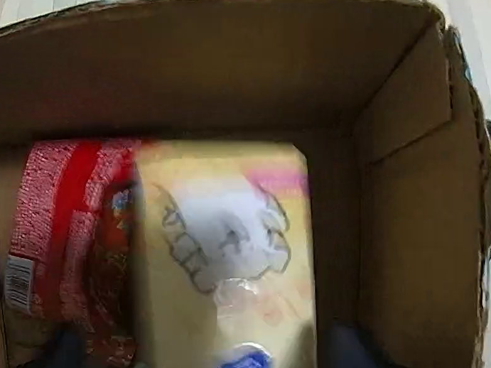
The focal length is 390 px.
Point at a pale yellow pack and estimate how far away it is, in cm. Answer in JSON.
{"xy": [230, 269], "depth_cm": 14.0}
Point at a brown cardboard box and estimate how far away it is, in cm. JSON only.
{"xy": [400, 98], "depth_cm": 11.2}
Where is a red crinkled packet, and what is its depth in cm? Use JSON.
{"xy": [62, 237], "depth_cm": 16.8}
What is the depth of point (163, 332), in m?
0.14
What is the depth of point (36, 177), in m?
0.17
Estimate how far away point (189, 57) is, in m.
0.11
